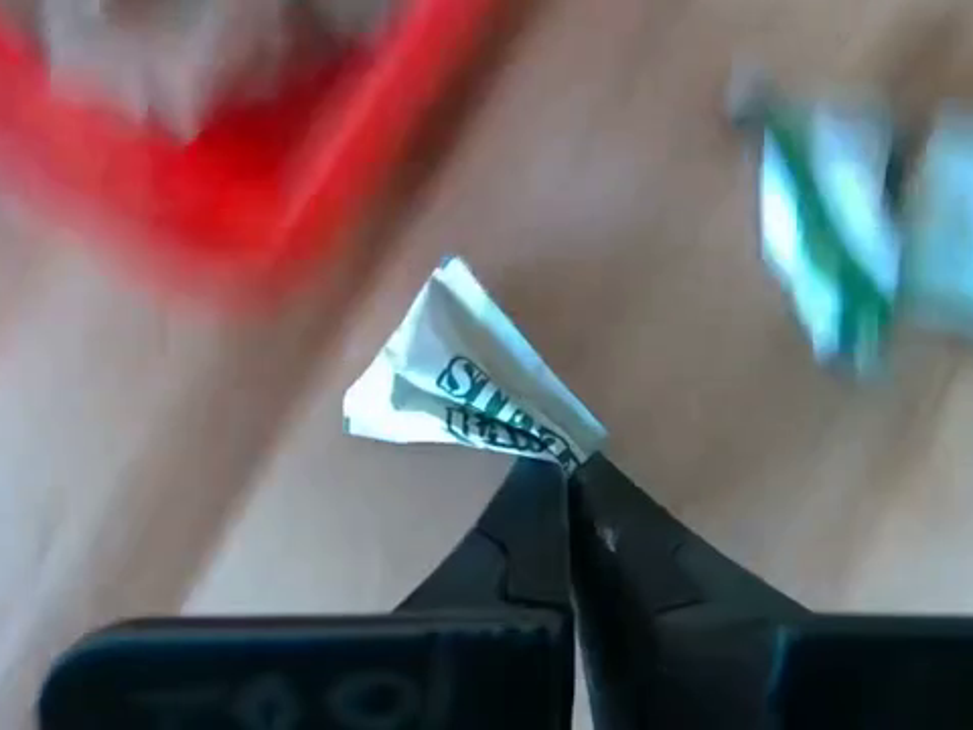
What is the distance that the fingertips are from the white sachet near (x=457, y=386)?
Approx. 26 mm.

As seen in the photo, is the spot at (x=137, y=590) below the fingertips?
Yes.

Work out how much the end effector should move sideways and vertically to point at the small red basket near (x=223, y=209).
54 mm to the left, then 44 mm up.

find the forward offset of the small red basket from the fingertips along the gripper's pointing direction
Approx. 7 mm.

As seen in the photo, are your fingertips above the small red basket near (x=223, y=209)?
No.

